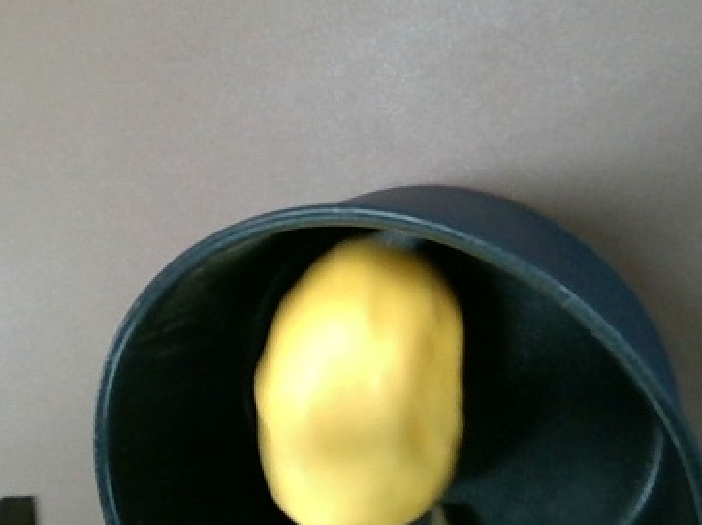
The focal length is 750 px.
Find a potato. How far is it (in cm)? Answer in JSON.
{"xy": [361, 388], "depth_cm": 19.7}
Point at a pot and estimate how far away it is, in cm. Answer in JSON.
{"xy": [154, 423], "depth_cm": 24.2}
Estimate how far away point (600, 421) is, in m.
0.24
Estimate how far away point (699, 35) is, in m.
0.21
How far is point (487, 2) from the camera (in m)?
0.24
